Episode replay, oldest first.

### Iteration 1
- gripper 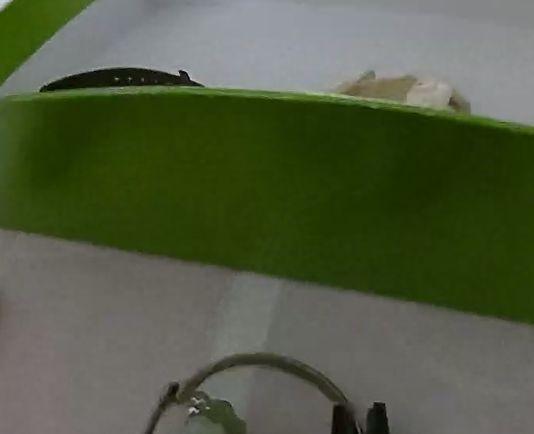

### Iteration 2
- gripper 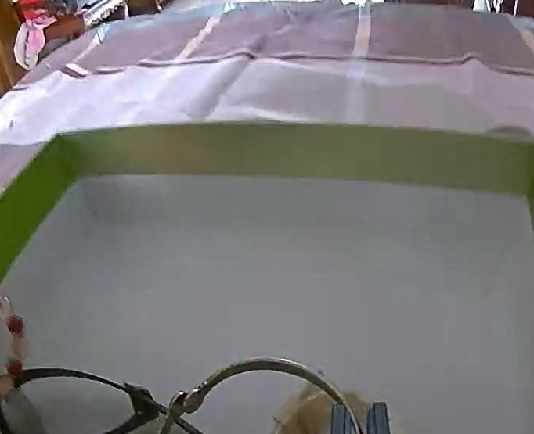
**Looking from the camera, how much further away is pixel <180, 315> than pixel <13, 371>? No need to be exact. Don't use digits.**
forty-two millimetres

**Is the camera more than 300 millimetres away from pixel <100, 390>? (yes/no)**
no

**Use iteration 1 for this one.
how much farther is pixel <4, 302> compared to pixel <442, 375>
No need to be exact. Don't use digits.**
forty-nine millimetres

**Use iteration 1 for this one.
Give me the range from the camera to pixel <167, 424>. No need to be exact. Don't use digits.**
one hundred thirty-three millimetres

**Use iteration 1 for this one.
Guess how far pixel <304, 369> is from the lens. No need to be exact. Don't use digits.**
one hundred thirty-seven millimetres

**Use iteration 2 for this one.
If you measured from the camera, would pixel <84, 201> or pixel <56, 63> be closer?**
pixel <84, 201>

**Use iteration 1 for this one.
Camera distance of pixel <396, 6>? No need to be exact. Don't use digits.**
two hundred sixty-seven millimetres

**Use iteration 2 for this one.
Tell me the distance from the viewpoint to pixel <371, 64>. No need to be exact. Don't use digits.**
four hundred fifty-nine millimetres

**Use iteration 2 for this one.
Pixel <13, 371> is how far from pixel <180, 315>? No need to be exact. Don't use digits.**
ninety-five millimetres

